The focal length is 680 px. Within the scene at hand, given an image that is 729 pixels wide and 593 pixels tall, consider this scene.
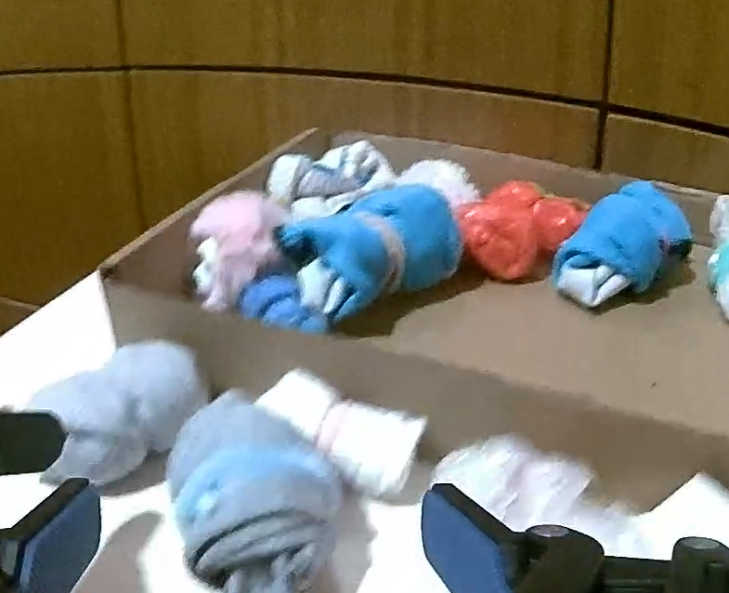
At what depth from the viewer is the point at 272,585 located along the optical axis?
166 millimetres

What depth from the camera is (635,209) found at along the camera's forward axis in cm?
31.4

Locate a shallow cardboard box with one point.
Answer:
(593, 394)

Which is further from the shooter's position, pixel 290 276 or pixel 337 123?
pixel 337 123

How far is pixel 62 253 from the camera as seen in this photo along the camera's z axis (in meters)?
0.556

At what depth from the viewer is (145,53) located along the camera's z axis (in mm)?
437

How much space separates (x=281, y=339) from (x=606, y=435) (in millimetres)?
110

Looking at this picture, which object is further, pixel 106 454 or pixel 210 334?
pixel 210 334

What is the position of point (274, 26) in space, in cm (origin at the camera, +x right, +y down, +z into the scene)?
(-5.0, -16.3, 39.7)

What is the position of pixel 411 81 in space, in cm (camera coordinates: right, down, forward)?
(3.0, -12.5, 39.2)

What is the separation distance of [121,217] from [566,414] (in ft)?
1.343

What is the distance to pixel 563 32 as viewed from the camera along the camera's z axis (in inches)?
13.55

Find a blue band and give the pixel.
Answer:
(259,506)

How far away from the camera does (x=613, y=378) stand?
28.0 centimetres

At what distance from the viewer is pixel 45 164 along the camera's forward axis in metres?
0.519

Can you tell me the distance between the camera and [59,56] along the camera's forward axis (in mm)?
464

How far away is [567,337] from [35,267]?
0.476 meters

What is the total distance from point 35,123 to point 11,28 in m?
0.081

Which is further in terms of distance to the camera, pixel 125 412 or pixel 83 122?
pixel 83 122
